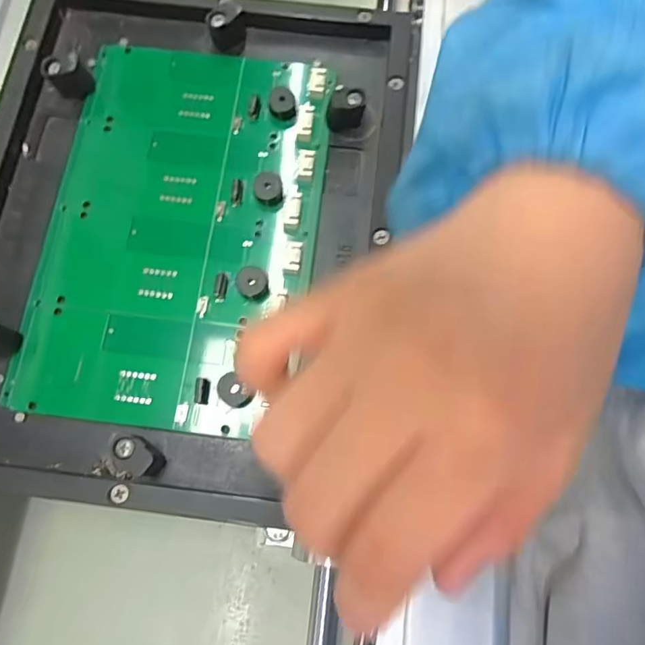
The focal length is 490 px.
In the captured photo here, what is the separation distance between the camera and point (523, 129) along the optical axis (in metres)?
0.149

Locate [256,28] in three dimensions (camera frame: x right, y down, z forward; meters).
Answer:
(-0.034, -0.152, 0.256)

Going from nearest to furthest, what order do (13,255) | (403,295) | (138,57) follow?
1. (403,295)
2. (13,255)
3. (138,57)

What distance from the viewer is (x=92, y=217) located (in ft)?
0.734

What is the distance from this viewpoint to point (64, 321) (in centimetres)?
21.2

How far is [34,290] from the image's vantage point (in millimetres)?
217

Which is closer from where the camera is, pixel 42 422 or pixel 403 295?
pixel 403 295

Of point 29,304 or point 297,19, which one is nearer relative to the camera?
point 29,304

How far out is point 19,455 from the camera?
7.79 inches

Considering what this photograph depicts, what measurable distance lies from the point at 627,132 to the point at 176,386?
180 millimetres

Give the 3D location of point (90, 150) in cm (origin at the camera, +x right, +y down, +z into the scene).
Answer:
(-11.1, -8.2, 23.5)

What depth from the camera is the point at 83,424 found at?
0.201 m

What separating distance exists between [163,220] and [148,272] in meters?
0.025

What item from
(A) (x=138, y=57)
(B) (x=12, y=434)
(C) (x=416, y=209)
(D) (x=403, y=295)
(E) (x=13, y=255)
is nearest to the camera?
(D) (x=403, y=295)

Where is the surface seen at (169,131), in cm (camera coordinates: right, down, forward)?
(-7.4, -9.2, 23.8)

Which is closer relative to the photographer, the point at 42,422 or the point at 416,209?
the point at 416,209

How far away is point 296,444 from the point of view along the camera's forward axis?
12.8 cm

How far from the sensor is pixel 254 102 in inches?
9.35

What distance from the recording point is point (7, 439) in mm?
199

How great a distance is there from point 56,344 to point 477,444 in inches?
7.11

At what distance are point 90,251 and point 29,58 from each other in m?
0.107

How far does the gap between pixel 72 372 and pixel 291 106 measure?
0.155 meters

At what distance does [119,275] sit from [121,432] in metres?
0.068
